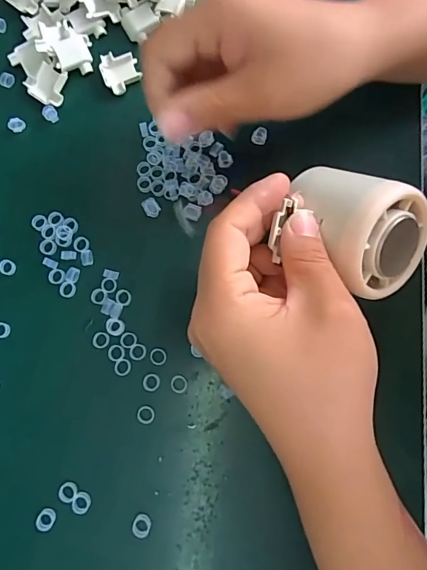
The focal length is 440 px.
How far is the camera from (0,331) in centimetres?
25.3

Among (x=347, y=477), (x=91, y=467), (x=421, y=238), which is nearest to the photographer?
(x=347, y=477)

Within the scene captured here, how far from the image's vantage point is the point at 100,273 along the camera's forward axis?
0.259 metres

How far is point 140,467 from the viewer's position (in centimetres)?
24.9

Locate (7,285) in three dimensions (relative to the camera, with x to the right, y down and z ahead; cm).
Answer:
(-12.7, -0.1, 25.7)

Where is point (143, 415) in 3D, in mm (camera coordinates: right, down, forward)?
(-41, 69, 250)

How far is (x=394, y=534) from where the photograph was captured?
19.3 cm

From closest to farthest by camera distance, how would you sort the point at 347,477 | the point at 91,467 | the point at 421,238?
1. the point at 347,477
2. the point at 421,238
3. the point at 91,467

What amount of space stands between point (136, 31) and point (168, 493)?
283 millimetres

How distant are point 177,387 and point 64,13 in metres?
0.259

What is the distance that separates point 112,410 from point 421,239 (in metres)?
0.184

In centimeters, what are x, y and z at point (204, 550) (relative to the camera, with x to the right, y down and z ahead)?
(-0.8, 13.3, 24.5)

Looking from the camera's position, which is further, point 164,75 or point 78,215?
point 78,215

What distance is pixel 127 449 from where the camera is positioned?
0.249 m

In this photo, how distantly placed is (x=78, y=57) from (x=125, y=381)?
0.692ft

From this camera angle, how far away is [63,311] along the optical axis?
0.842 feet

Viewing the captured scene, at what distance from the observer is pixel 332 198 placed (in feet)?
0.694

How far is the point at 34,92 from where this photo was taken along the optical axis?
0.886 feet

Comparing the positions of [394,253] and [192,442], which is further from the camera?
[192,442]

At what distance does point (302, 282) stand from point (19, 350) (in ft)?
0.556

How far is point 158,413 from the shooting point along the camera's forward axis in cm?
25.1

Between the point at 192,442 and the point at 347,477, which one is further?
the point at 192,442

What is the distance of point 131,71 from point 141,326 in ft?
0.556
